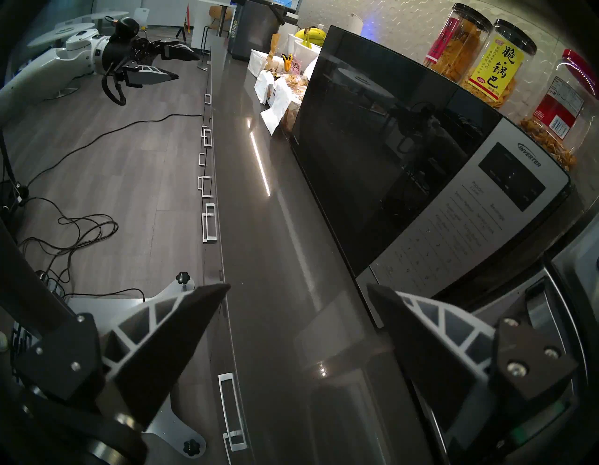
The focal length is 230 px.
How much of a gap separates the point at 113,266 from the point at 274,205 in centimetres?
109.1

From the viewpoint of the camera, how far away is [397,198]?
0.29 m

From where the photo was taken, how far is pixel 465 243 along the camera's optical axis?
8.33 inches

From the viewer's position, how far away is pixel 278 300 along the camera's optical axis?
0.32 metres

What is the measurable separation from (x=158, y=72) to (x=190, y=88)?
2.96 meters

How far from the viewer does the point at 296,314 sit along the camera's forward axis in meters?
0.31

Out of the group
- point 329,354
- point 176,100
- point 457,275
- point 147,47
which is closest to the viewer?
point 457,275

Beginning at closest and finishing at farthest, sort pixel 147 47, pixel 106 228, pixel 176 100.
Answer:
pixel 147 47
pixel 106 228
pixel 176 100

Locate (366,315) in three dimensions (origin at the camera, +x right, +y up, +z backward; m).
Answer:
(0.109, -0.139, -0.346)

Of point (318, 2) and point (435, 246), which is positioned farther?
point (318, 2)

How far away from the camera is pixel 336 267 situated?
0.39m

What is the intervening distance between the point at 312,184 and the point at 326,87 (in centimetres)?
20.2

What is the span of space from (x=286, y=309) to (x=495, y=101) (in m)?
0.51

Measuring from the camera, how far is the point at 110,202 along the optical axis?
50.18 inches

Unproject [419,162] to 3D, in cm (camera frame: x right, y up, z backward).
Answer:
(14.8, 7.7, -26.1)

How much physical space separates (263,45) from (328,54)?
3.049 ft

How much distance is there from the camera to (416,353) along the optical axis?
75mm

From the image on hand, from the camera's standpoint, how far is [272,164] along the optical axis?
0.54 m

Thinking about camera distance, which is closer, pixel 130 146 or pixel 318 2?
pixel 318 2

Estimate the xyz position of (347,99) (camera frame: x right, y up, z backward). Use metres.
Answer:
(0.089, 0.222, -0.380)

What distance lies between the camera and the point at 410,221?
275mm

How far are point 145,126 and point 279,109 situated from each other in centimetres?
190.5

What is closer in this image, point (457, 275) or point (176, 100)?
point (457, 275)
